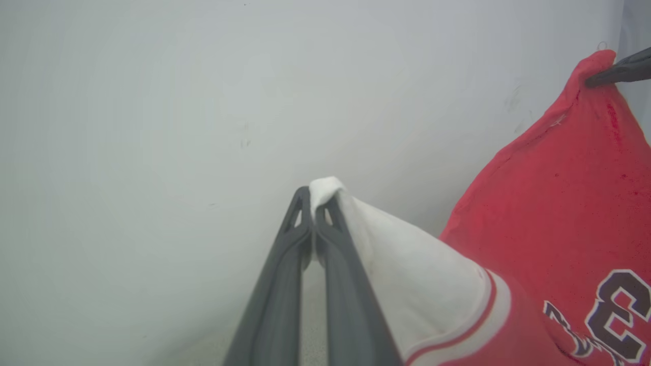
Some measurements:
[INFO] the wall @ (153, 101) to the spot at (143, 337) dist (centimeters): 54.7
[INFO] the spot at (348, 59) to the spot at (151, 55) dist (centimeters): 36.1
[INFO] the spot at (279, 19) to the spot at (273, 107) dist (centimeters): 16.0
[INFO] the spot at (61, 230) to the spot at (167, 265) dist (centimeters): 20.5
